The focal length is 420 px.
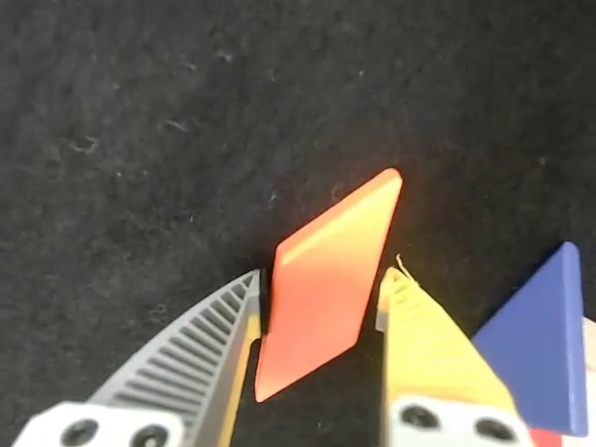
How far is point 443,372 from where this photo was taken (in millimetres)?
87

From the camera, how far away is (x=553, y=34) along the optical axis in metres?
0.096

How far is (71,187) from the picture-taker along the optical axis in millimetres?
102

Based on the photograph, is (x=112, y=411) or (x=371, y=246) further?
(x=371, y=246)

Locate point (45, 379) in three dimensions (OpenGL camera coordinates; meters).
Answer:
(-0.073, -0.045, -0.122)

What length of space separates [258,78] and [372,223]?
0.044 meters

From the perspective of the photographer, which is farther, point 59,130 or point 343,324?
point 343,324

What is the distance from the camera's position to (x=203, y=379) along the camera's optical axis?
85 mm

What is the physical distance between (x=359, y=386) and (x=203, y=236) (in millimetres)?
69

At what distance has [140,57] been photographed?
92 mm

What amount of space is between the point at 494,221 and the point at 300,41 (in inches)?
2.70

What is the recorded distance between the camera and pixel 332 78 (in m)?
0.097

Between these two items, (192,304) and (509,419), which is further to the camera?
(192,304)

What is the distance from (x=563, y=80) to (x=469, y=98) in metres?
0.023

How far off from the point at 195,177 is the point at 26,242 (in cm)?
4.6

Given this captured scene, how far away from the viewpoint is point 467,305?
123 millimetres

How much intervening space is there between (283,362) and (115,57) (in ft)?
0.296

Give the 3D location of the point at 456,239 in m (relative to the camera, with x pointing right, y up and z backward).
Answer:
(0.043, -0.004, -0.115)

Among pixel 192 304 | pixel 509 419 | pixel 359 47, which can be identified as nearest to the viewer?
pixel 509 419

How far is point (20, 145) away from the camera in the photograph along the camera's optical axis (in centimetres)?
9.8

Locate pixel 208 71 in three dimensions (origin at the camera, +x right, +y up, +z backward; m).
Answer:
(-0.020, 0.034, -0.094)

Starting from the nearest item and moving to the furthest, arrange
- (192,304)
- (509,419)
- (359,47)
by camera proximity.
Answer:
(509,419) → (359,47) → (192,304)

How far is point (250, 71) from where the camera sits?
95 millimetres
